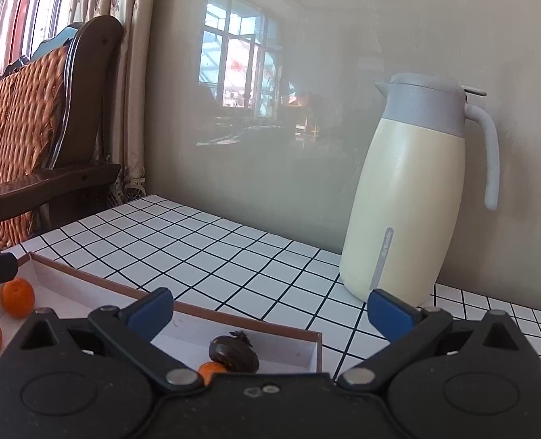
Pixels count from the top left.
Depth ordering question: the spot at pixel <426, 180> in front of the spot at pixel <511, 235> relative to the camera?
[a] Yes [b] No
a
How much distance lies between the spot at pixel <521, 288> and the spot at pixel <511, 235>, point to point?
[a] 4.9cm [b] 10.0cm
b
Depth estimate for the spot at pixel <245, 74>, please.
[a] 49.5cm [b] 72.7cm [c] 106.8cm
a
